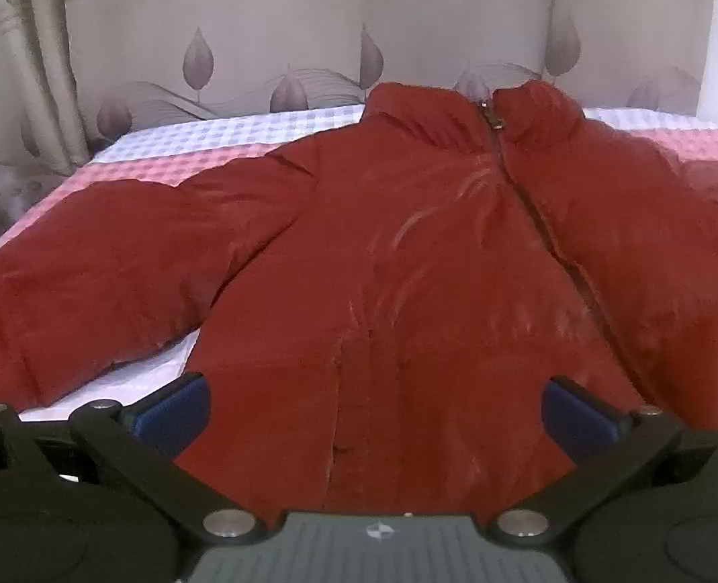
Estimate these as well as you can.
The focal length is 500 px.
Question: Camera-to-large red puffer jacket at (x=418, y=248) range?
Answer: 32.9 centimetres

